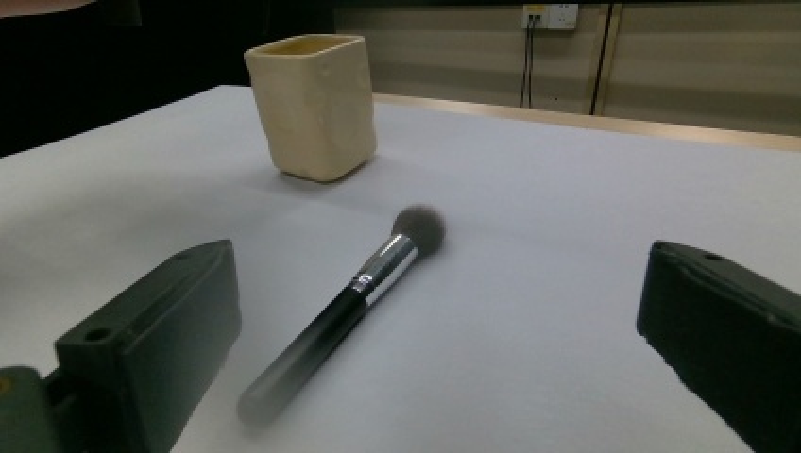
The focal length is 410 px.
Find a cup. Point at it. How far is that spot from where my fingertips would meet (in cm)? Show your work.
Where the fingertips would meet: at (432, 249), depth ≈ 11.2 cm
Cup: at (310, 68), depth ≈ 30.3 cm
Forward = object depth − fingertip depth = 30.3 − 11.2 = 19.1 cm
Right of the fingertips ≈ -7.5 cm
Down from the fingertips ≈ -12.3 cm
Total distance = √(forward² + right² + down²) = √(19.1² + (-7.5)² + (-12.3)²) = 23.9 cm
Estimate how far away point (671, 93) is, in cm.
130.0
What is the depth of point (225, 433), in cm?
17.7
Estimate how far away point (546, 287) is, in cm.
23.3
